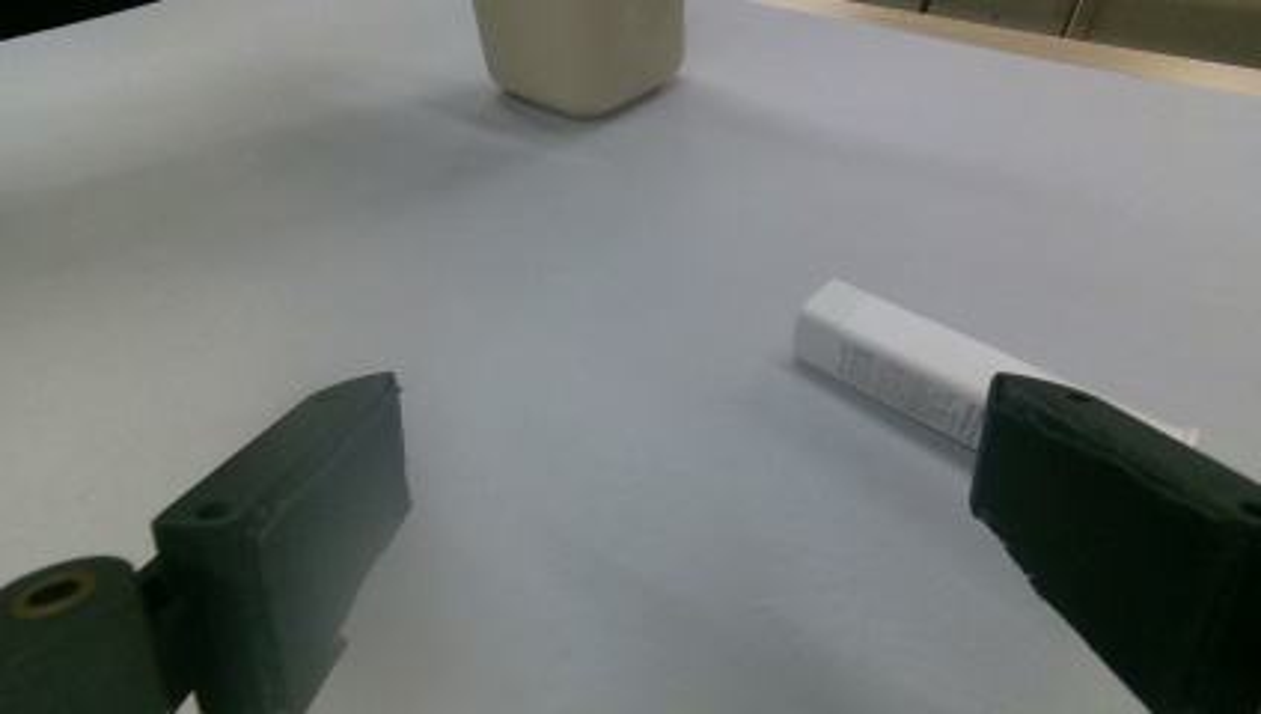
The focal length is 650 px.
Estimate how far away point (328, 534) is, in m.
0.072
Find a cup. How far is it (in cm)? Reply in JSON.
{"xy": [581, 52], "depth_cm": 27.5}
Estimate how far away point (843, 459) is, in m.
0.165
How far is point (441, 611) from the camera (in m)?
0.142
